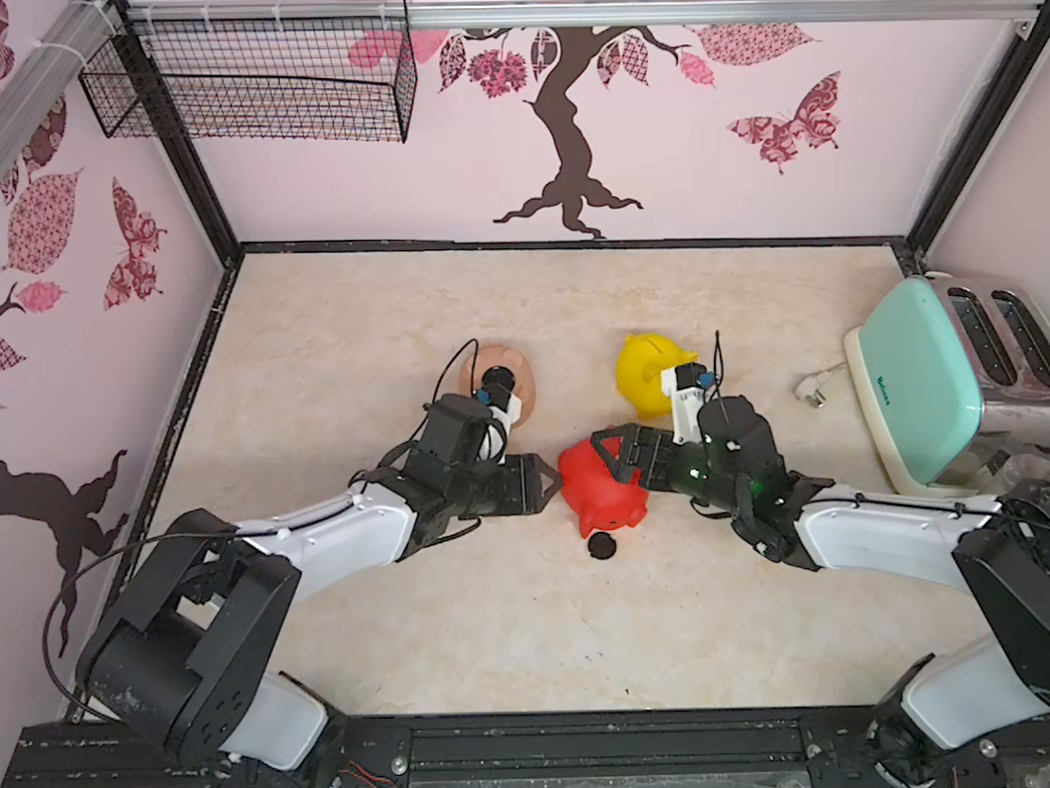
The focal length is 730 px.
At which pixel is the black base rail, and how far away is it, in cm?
(817, 763), 74.4 cm
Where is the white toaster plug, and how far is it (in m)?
(810, 388), 1.029 m
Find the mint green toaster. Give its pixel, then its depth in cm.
(957, 378), 84.8 cm
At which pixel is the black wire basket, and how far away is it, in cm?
(356, 84), 83.2 cm
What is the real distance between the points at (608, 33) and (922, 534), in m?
0.74
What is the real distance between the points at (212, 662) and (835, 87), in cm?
105.4
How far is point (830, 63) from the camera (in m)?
1.05
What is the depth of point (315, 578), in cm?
53.6
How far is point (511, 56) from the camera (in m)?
1.02
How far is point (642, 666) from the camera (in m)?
0.82
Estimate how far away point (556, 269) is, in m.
1.22
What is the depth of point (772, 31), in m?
1.01
